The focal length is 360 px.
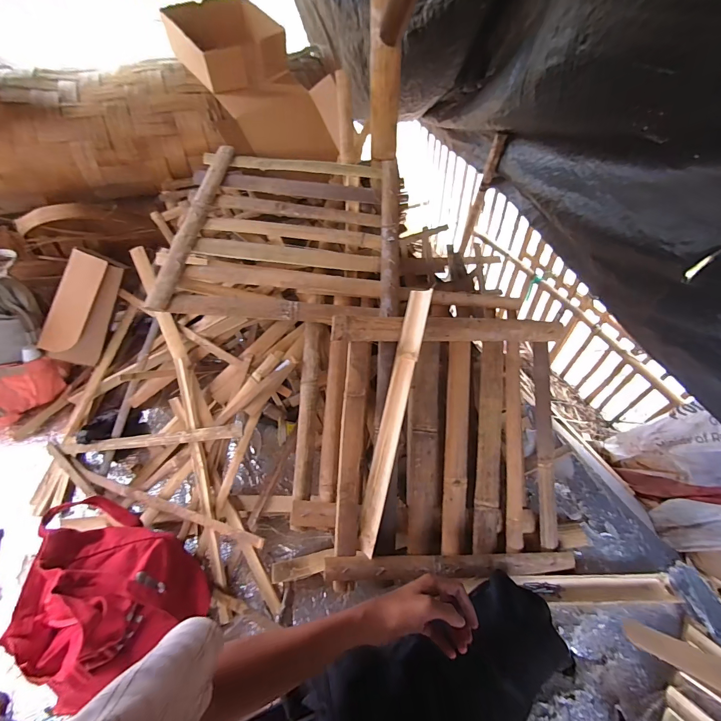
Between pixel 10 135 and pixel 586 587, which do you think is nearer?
pixel 586 587

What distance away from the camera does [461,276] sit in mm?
998

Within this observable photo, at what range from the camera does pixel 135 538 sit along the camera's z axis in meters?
0.642

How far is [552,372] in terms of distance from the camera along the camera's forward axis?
6.032 feet

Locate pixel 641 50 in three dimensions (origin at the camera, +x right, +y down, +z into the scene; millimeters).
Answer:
(692, -765, 879)

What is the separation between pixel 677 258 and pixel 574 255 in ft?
1.418

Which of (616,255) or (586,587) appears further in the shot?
(616,255)

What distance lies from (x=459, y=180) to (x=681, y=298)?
1398 millimetres

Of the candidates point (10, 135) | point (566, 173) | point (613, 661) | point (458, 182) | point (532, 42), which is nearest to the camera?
point (613, 661)

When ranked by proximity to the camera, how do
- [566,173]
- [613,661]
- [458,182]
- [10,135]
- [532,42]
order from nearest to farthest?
1. [613,661]
2. [10,135]
3. [532,42]
4. [566,173]
5. [458,182]

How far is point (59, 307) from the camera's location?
814 millimetres

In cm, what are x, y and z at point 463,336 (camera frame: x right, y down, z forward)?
(21.5, -5.0, 74.4)

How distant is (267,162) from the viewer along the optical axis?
942 millimetres

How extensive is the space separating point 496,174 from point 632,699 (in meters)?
1.809

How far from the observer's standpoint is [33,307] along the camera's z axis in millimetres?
833

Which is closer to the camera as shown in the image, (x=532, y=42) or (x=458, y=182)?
(x=532, y=42)

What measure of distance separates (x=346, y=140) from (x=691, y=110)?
831 millimetres

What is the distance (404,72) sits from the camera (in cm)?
151.2

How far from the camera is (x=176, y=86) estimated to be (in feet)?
3.193

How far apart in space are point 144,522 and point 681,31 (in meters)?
1.565

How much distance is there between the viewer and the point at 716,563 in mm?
1143

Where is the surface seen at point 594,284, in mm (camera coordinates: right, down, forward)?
(861, -279, 1312)

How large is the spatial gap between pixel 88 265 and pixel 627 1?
1.417 m
